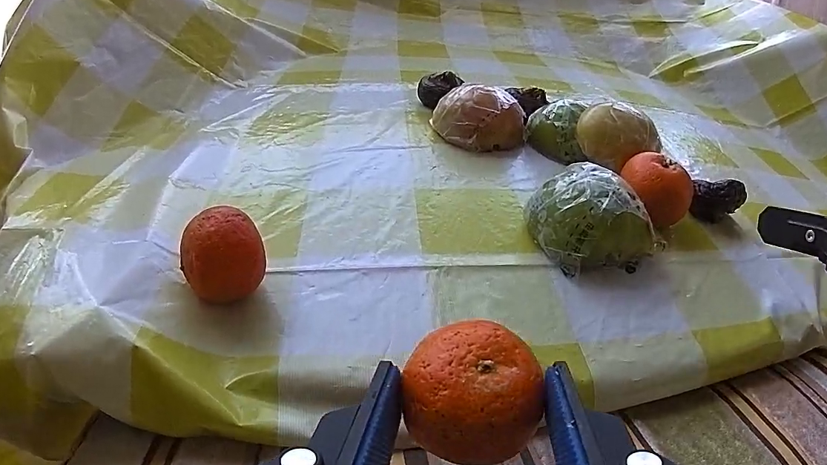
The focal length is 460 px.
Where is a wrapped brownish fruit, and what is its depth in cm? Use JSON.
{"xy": [478, 118], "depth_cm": 28.0}
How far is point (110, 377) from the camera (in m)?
0.115
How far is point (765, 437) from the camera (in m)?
0.156
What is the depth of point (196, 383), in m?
0.128
